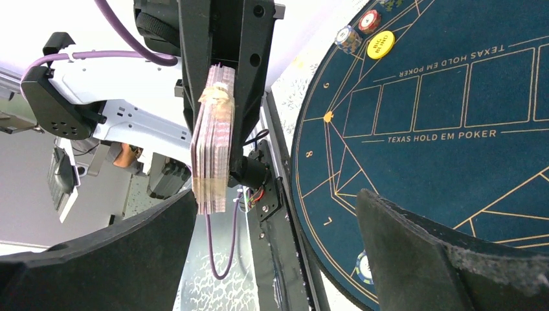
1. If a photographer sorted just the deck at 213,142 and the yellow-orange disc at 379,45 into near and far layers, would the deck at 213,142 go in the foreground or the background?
the foreground
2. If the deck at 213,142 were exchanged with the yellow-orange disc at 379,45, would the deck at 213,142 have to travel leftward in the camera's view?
no
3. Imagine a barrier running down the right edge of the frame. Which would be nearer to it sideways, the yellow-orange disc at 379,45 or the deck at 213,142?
the yellow-orange disc
